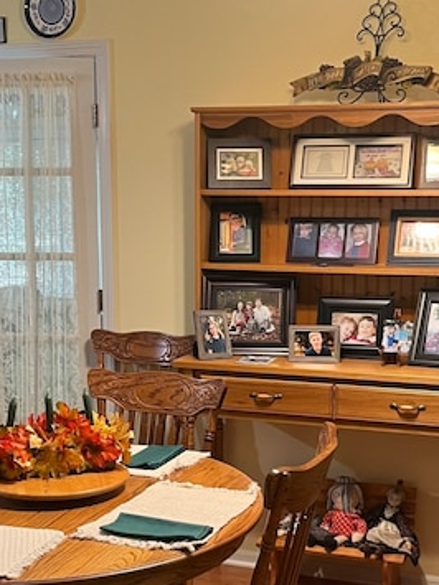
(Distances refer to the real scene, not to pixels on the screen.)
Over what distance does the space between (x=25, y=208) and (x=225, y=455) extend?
137cm

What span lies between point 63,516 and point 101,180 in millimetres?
2196

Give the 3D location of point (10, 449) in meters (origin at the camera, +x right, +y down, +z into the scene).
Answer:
(-0.52, 0.39, 2.51)

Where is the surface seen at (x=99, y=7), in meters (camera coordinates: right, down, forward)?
(-0.49, -1.16, 4.30)

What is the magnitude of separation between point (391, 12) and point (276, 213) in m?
0.85

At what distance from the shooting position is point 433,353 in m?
3.75

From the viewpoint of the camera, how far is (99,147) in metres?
4.33

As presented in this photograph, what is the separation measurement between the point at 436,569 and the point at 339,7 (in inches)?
86.0

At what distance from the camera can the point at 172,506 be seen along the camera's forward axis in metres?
2.46

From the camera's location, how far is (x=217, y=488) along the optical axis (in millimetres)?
2638

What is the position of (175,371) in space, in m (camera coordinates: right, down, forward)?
(-0.17, 0.31, 3.95)

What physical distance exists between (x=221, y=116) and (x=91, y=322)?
1073 mm

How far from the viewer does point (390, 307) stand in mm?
3906

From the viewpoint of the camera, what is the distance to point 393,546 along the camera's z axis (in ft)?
12.1

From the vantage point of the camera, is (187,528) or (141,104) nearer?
(187,528)

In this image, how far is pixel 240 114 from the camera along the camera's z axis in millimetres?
3907

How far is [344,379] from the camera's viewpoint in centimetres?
366

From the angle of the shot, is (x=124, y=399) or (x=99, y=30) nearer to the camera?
(x=124, y=399)

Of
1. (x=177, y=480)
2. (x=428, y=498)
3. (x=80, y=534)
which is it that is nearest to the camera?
(x=80, y=534)

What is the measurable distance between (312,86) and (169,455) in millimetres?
1653

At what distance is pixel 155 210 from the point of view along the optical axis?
4287 millimetres

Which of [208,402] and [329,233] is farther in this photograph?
[329,233]

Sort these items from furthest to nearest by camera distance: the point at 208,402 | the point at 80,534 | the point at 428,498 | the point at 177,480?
the point at 428,498 → the point at 208,402 → the point at 177,480 → the point at 80,534
